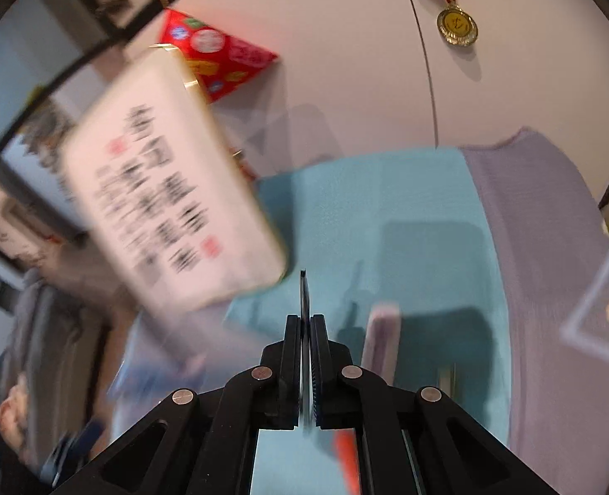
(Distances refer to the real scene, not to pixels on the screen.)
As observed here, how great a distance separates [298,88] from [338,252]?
330 millimetres

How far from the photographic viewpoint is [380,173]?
264 mm

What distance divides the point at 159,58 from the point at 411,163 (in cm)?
26.6

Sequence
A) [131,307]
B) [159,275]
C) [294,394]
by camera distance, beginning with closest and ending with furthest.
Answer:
[294,394], [159,275], [131,307]

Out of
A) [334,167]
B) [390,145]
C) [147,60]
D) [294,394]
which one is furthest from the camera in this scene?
[390,145]

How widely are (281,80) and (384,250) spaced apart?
35.8 cm

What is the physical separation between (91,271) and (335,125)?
2.430 m

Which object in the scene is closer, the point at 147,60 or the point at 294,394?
the point at 294,394

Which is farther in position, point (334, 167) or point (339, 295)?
point (334, 167)

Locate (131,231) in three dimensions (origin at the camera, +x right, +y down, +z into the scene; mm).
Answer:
(-177, -18, 219)

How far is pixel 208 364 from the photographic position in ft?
0.737

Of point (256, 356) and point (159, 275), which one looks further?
point (159, 275)

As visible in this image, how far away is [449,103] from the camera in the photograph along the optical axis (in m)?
0.343

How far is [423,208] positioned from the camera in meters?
0.222

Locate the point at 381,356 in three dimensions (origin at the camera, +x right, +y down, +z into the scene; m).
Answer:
(0.053, 0.074, 0.159)

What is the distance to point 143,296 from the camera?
0.267 m

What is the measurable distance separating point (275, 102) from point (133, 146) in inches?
12.87

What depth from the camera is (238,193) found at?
0.194 meters

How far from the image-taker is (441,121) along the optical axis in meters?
0.379

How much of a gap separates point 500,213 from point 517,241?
3.2 centimetres

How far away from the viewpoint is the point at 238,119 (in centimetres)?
47.2

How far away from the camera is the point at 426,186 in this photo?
0.232 m

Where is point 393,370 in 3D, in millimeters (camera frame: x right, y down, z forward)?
(61, 84, 154)
